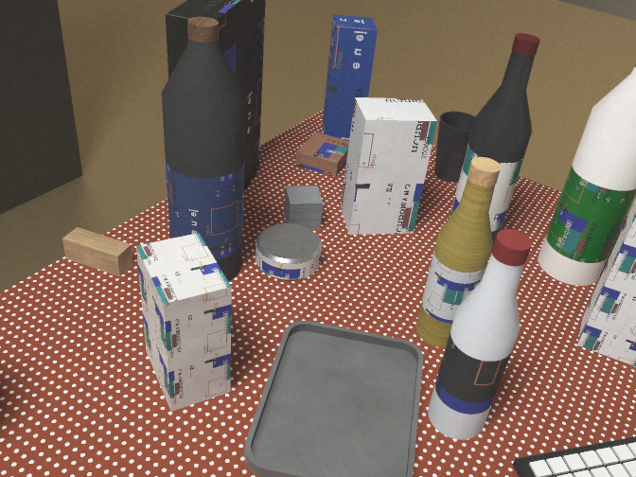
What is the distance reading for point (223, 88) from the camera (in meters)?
0.67

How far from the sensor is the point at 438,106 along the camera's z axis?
281.4 cm

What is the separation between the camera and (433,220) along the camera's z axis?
3.156ft

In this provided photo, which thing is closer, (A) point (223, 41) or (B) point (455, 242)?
(B) point (455, 242)

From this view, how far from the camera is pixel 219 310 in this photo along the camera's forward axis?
59.5 centimetres

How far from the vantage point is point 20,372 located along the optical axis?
0.67m

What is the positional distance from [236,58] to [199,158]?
0.605 ft

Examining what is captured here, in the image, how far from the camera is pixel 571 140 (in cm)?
266.4

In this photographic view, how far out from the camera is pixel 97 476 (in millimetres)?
582

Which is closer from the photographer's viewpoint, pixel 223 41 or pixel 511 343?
pixel 511 343

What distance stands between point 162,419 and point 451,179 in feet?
2.06

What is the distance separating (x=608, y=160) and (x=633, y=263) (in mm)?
144

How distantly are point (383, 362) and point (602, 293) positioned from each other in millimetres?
264

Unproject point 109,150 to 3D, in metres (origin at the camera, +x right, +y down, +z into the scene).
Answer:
(-0.709, -0.299, 2.237)

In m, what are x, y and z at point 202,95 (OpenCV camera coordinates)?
(-0.117, -0.145, 0.659)

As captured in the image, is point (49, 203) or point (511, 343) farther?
point (49, 203)

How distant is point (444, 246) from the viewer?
2.216 feet
